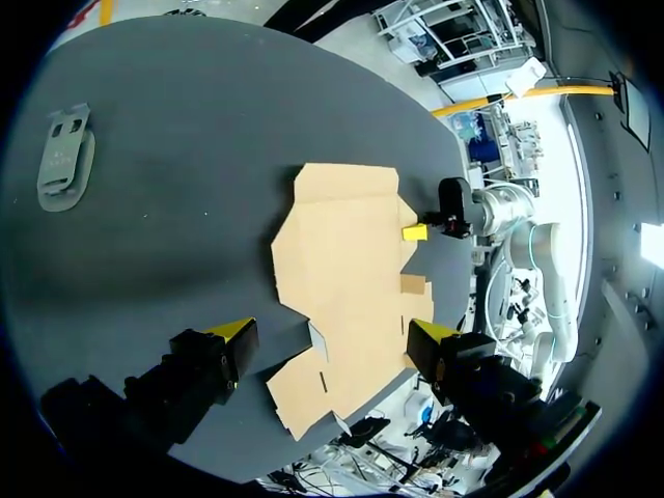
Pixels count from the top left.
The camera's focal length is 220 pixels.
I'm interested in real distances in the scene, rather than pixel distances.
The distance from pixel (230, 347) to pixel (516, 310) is 458.2 cm.
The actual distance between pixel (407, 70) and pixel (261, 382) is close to 321.5 cm.
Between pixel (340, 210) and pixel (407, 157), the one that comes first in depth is pixel (340, 210).
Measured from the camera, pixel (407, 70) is 206.4 cm away.
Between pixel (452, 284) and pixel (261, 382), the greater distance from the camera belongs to pixel (452, 284).
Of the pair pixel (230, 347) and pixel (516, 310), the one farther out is pixel (516, 310).
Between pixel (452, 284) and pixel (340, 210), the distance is 47.7 cm.
